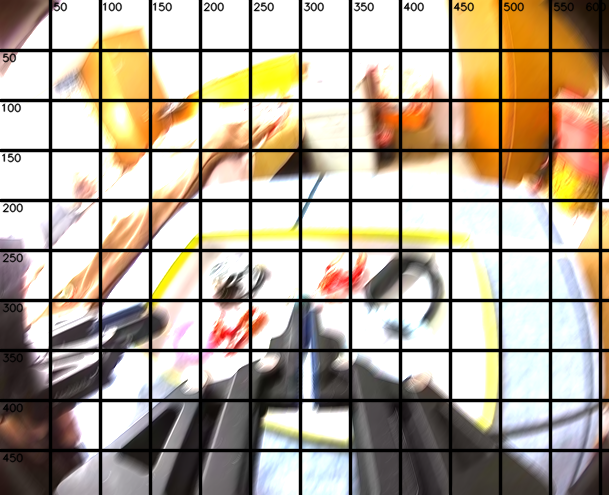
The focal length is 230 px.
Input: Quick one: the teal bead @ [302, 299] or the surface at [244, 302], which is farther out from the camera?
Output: the surface at [244, 302]
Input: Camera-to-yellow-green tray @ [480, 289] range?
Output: 12.2cm
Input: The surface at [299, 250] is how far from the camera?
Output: 22.0cm
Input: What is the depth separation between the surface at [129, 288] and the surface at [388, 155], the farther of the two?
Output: 101.7cm
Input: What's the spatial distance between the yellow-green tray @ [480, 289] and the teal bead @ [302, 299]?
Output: 11.9cm
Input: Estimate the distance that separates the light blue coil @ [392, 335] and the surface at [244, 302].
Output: 12.7cm
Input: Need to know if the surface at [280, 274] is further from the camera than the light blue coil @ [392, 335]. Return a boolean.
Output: true
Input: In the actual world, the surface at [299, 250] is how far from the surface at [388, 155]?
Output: 133.9cm
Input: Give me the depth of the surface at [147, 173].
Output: 103.3cm
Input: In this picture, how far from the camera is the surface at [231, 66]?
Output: 135.4cm
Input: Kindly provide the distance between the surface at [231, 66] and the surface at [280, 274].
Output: 198.7cm
